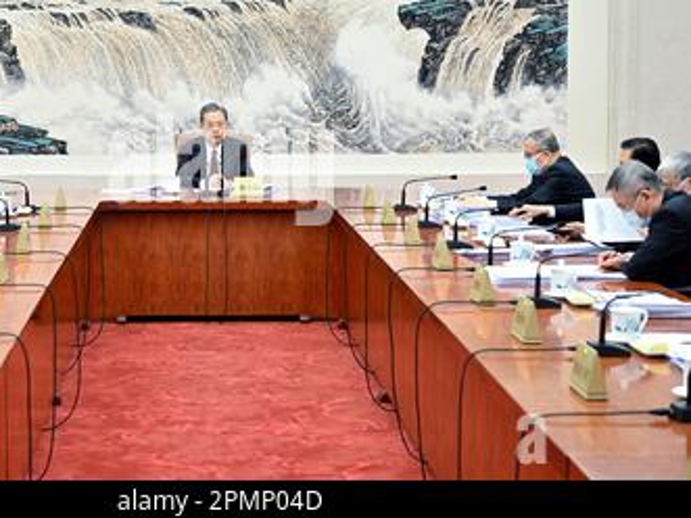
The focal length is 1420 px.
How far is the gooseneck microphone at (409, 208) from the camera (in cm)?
764.1
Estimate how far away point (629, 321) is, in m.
3.840
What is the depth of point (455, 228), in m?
5.914
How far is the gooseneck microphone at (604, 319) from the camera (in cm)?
368.8
